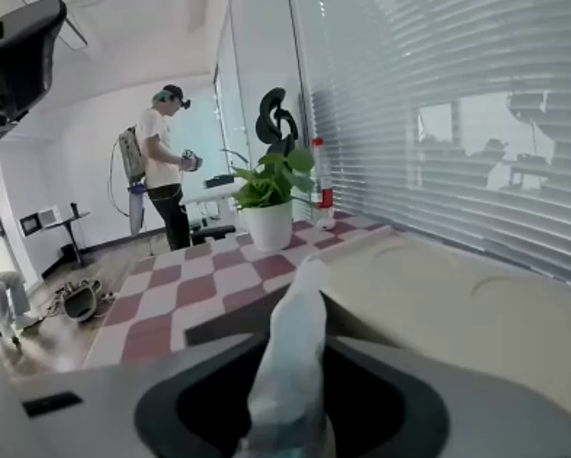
Of the two, the surface at 224,263 and the surface at 470,343, which is closest to the camera? Answer: surface at 470,343
What depth does the camera see the surface at 349,220 at, in m? Answer: 0.615
Compare the surface at 374,44 with the surface at 208,160: which one is closer to the camera? Answer: surface at 374,44
Any idea how far the surface at 298,135 is from the surface at 208,160, in m? Answer: 3.140
What's the depth of the surface at 298,135 in this frame, in m? Answer: 0.898
Please give distance of the surface at 470,343 from the surface at 224,263. I need it in m. Answer: 0.414
